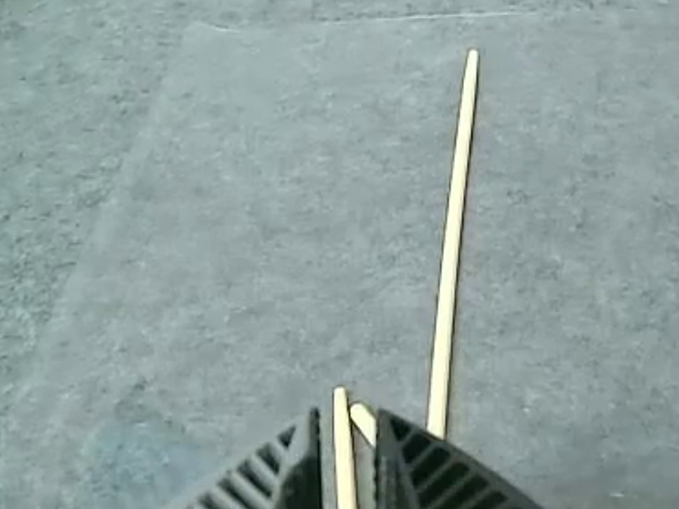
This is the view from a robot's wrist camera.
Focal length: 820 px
Quick one: depth of the point at x=50, y=124? Use centimeters.
Answer:
39.4 centimeters
Now determine: the point at x=181, y=155 or the point at x=179, y=389, which is farther from the camera?
Answer:
the point at x=181, y=155
I want to know how far the point at x=426, y=369 is from the camera. Use centimeters.
Answer:
26.7 centimeters
The point at x=548, y=360 — depth? Use centimeters.
Answer:
26.0 centimeters
In this image, is the point at x=214, y=334 over 60 centimeters away from the camera? Return a boolean.
Answer:
false
In three-dimensional space, how far apart are the point at x=548, y=360 and the point at x=50, y=124? Use centimeters.
Answer:
25.8 centimeters
How far away from the viewer does the point at x=41, y=380 sit? Use centimeters.
Answer:
29.5 centimeters
